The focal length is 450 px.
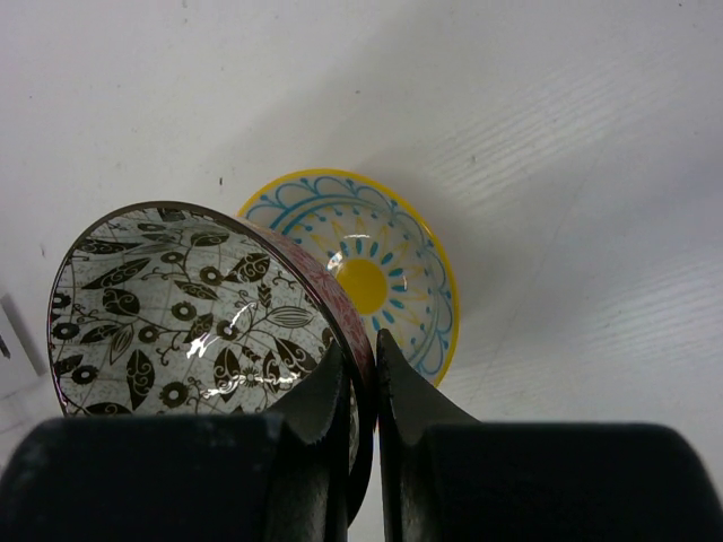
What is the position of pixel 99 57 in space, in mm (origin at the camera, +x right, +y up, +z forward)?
(-179, 146, 290)

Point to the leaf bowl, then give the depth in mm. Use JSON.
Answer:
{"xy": [191, 311], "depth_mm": 175}

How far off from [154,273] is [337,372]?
97 mm

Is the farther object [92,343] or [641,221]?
[641,221]

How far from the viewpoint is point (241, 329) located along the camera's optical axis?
0.18 m

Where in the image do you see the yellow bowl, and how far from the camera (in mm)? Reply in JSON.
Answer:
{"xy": [377, 278], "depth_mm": 240}

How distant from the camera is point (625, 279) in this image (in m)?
0.21

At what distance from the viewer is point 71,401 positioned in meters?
0.15

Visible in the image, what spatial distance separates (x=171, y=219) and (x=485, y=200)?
5.72 inches

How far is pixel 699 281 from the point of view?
0.20 meters

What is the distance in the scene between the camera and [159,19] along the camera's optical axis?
0.27m

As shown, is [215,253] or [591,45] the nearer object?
[215,253]

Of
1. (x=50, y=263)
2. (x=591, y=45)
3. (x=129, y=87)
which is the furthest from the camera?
(x=50, y=263)

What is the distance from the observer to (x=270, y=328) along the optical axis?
0.18m

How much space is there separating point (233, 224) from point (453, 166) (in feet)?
0.43

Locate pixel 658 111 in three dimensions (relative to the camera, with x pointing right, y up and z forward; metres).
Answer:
(0.124, 0.072, 0.189)

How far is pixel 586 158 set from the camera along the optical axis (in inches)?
7.95

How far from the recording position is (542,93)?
203 mm

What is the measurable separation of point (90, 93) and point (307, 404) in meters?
0.31
